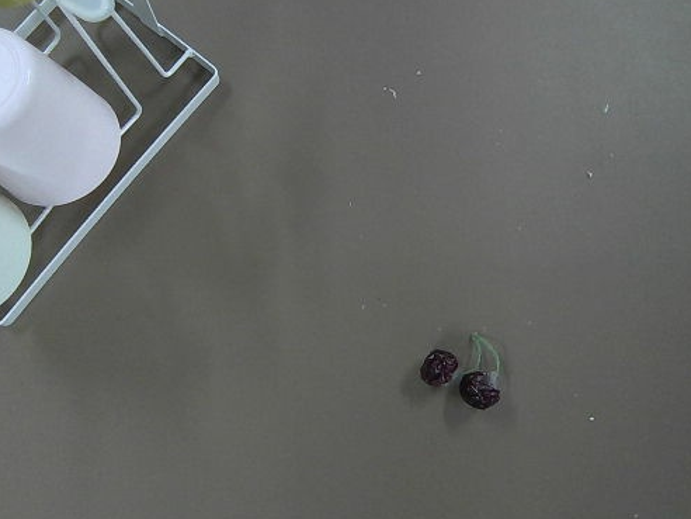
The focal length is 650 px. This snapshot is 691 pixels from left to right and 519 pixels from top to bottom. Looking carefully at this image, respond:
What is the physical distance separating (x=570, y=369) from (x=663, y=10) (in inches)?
11.58

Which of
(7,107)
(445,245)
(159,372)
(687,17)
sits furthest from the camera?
(687,17)

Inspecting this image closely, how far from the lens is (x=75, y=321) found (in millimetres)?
441

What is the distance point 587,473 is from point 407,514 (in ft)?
0.418

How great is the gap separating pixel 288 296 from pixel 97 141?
6.43 inches

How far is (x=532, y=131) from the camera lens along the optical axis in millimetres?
487

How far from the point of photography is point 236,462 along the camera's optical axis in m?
0.436

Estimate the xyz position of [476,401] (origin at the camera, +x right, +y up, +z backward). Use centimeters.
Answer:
(8.7, -9.4, -43.7)

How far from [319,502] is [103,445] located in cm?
14.6

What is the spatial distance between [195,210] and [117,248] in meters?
0.059

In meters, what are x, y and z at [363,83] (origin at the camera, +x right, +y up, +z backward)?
(0.013, 0.131, -0.481)

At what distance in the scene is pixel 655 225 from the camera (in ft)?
1.586

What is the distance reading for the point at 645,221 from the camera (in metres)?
0.483

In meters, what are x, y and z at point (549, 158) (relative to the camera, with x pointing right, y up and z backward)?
(0.152, 0.076, -0.485)

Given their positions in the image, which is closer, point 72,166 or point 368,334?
point 72,166

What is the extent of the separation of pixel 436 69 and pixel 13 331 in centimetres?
35.0

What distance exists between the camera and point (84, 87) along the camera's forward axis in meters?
0.356

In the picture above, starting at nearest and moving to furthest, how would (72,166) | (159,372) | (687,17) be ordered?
(72,166) < (159,372) < (687,17)

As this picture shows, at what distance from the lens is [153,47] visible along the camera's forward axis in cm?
47.2

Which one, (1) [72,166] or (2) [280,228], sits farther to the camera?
(2) [280,228]

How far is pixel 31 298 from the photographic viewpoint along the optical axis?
440 millimetres

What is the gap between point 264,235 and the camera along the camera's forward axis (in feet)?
1.507
